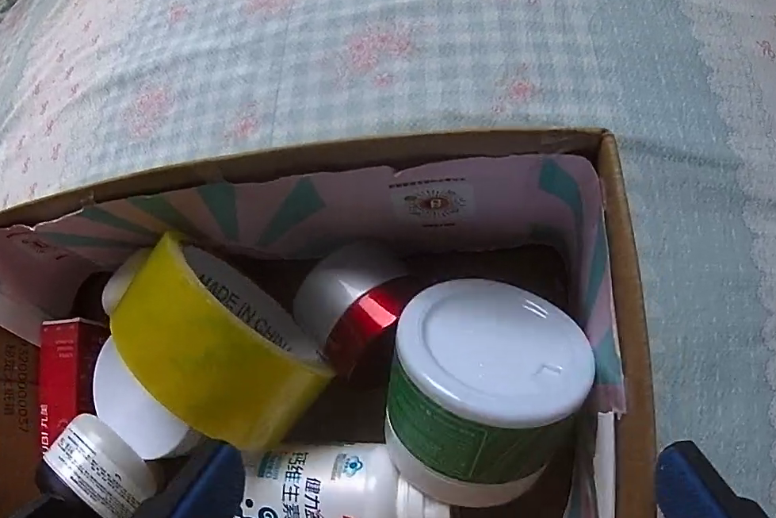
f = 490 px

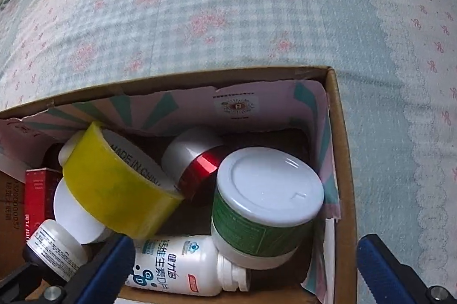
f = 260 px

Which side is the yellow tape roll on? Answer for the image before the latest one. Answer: Left
